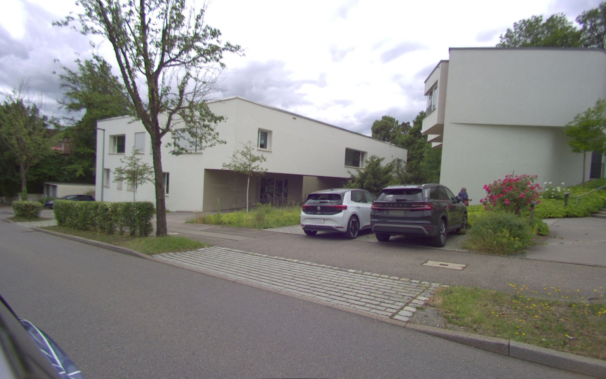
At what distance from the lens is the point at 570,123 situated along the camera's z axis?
55.0 ft

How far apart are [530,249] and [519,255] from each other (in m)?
0.42

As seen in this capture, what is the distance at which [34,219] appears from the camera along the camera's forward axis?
17.5m

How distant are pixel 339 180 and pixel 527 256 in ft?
100

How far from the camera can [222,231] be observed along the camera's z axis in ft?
41.4

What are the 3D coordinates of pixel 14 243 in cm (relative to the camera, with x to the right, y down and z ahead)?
(-899, 170, 999)

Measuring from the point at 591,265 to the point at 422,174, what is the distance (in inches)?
844

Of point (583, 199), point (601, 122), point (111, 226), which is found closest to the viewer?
point (111, 226)

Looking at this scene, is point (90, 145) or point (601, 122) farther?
point (90, 145)

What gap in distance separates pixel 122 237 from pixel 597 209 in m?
19.1

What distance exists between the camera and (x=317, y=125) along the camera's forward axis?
90.0 ft

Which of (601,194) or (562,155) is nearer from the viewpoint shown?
(601,194)

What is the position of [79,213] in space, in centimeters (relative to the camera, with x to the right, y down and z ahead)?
(-860, 97, 1239)

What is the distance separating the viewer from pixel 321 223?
9680mm

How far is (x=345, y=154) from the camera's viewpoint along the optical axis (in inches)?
1238

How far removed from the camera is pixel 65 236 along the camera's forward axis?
11358mm

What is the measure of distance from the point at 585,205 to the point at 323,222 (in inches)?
489

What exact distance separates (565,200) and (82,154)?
4727 centimetres

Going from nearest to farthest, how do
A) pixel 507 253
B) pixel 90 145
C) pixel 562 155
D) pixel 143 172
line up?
pixel 507 253 < pixel 562 155 < pixel 143 172 < pixel 90 145

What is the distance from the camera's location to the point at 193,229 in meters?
13.3

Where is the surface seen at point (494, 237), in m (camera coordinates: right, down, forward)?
(4.69, 1.15, 7.55)

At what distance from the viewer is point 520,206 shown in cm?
947

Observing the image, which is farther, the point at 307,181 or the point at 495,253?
the point at 307,181
